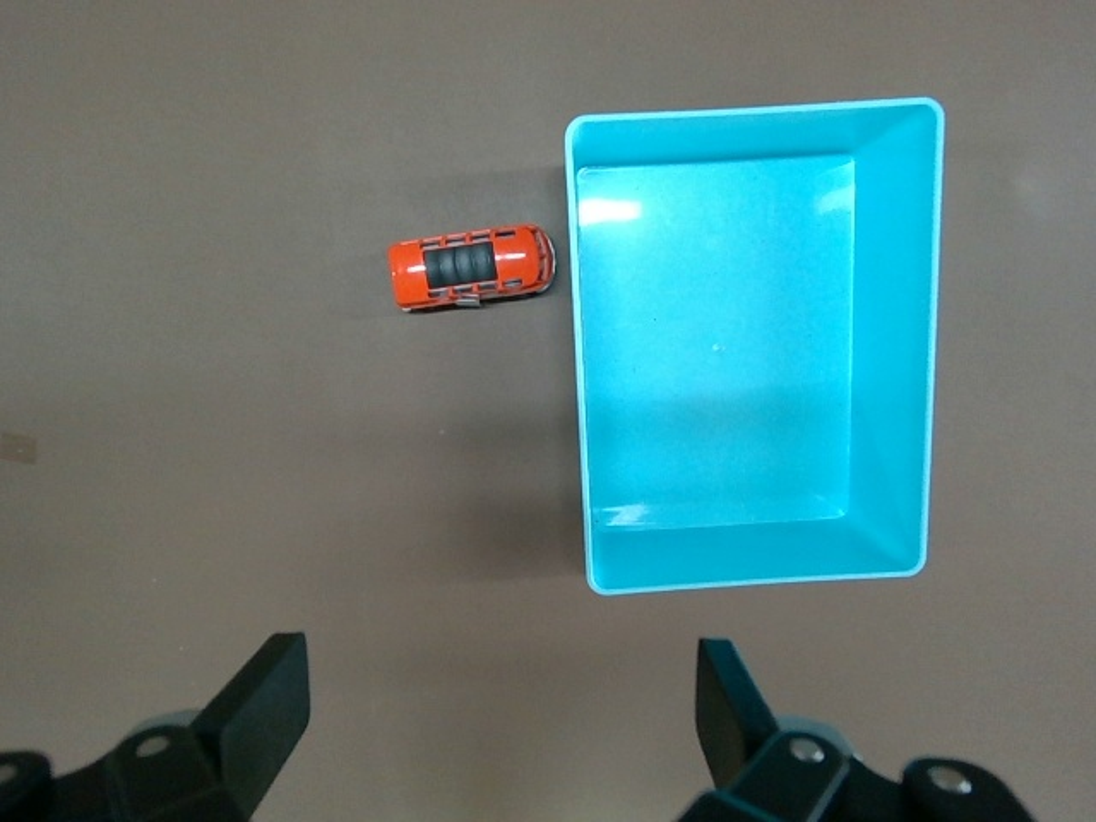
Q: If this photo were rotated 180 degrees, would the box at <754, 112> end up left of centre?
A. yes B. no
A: A
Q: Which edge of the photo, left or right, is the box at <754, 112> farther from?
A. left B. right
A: A
